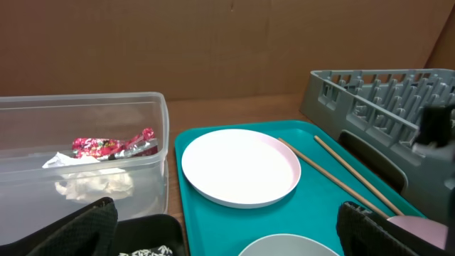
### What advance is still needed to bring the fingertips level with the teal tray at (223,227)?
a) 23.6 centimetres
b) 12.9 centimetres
b

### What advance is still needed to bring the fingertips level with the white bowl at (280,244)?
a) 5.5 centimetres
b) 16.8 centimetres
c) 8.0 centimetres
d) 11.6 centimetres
c

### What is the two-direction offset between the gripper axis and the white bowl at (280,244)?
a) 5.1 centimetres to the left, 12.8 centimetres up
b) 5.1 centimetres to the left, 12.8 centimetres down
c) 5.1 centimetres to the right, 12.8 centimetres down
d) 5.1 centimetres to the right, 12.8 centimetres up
c

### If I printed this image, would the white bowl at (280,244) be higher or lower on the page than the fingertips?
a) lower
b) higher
a

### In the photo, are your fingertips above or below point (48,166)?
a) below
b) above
a

